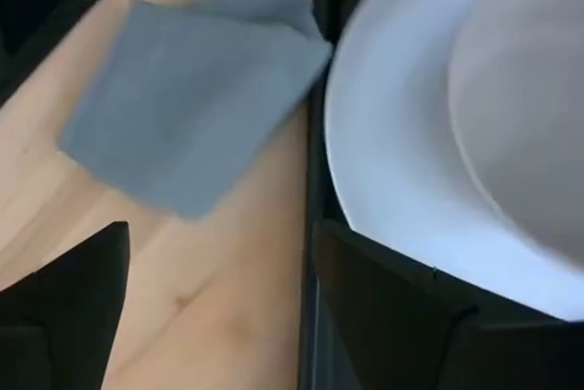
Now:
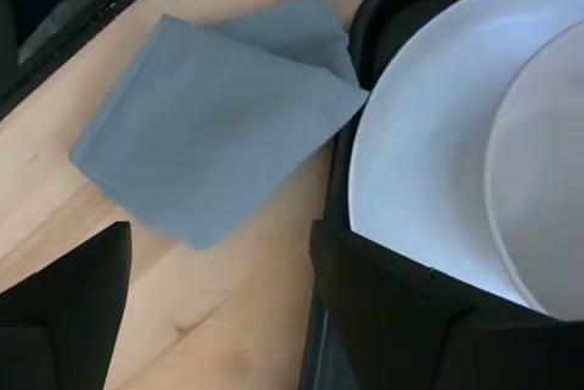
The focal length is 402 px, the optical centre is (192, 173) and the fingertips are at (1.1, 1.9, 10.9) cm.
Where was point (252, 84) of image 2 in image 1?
[222, 51]
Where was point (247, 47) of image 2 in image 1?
[216, 19]
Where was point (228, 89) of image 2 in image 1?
[199, 60]
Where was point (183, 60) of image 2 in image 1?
[156, 40]
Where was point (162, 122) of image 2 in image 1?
[141, 100]
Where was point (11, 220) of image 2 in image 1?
[9, 212]
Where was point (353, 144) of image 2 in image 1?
[325, 108]
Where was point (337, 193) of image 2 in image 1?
[317, 163]
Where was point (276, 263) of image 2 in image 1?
[265, 227]
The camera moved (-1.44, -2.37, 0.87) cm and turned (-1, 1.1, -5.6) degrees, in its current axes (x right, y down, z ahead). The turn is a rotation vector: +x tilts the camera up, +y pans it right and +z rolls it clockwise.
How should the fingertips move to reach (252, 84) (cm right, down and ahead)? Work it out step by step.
Match in image 1: (222, 51)
Lens distortion: small
Corrected for the turn = (222, 51) rotated by (1, -1.1, 5.6) degrees = (227, 47)
Shift in y = 47 - 84 = -37 px
Pixels from centre = 47 - 173 = -126 px
Depth = (focal length · move down - pixels from centre · move ahead) / shift = (402 · (-2.37) - (-126) · 0.87) / (-37) = (-952.74 - (-109.62)) / (-37) = -843.12 / (-37) = 22.8 cm
Right of the camera = (x - centre x) · depth / focal length = (252 - 192) · 22.8 / 402 = 3.4 cm
Down from the camera = (y - centre y) · depth / focal length = (84 - 173) · 22.8 / 402 = -5.0 cm
Offset = (right, down, depth) - fingertips = (3.4, -5.0, 22.8) - (1.1, 1.9, 10.9) = (2.3, -6.9, 11.9) cm
Is that point where the fingertips would close? no
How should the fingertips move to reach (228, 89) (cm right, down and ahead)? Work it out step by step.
Match in image 1: (199, 60)
Lens distortion: small
Corrected for the turn = (199, 60) rotated by (1, -1.1, 5.6) degrees = (203, 53)
Shift in y = 53 - 89 = -36 px
Pixels from centre = 53 - 173 = -120 px
Depth = (focal length · move down - pixels from centre · move ahead) / shift = (402 · (-2.37) - (-120) · 0.87) / (-36) = (-952.74 - (-104.4)) / (-36) = -848.34 / (-36) = 23.6 cm
Right of the camera = (x - centre x) · depth / focal length = (228 - 192) · 23.6 / 402 = 2.1 cm
Down from the camera = (y - centre y) · depth / focal length = (89 - 173) · 23.6 / 402 = -4.9 cm
Offset = (right, down, depth) - fingertips = (2.1, -4.9, 23.6) - (1.1, 1.9, 10.9) = (1.0, -6.8, 12.7) cm
Is that point where the fingertips would close? no
